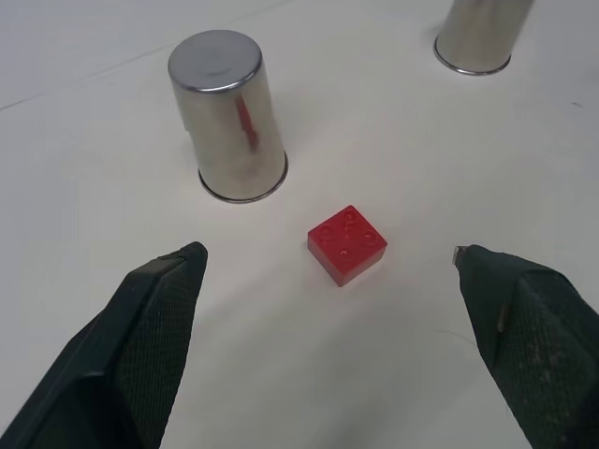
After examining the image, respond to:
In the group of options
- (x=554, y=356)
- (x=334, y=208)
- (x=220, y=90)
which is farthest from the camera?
(x=334, y=208)

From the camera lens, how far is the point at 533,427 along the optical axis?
0.224 feet

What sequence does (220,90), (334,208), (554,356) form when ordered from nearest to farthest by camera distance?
(554,356) → (220,90) → (334,208)

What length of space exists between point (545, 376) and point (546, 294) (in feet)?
0.048

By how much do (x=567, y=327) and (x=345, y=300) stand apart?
5.57 inches

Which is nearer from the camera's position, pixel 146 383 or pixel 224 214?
pixel 146 383

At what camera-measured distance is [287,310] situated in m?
0.197

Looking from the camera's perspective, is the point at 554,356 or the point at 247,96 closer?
the point at 554,356

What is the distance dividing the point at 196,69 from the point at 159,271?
0.442ft

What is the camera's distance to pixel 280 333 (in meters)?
0.189

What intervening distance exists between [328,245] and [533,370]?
13.2cm

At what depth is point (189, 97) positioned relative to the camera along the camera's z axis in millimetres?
177

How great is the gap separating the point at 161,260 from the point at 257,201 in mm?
149

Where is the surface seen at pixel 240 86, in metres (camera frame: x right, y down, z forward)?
(-0.028, -0.066, 0.173)

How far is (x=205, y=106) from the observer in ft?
0.586

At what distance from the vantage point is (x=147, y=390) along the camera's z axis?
0.065m

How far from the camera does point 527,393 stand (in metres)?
0.069

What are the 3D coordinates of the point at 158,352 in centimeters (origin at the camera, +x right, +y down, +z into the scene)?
(-2.7, 2.4, 6.9)

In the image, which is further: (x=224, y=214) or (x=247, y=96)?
(x=224, y=214)

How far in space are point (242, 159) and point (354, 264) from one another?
0.084 m

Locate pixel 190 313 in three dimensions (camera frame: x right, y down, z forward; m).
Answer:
(-0.026, 0.021, 0.089)

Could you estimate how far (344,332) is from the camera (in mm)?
189

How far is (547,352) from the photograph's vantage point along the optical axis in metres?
0.064
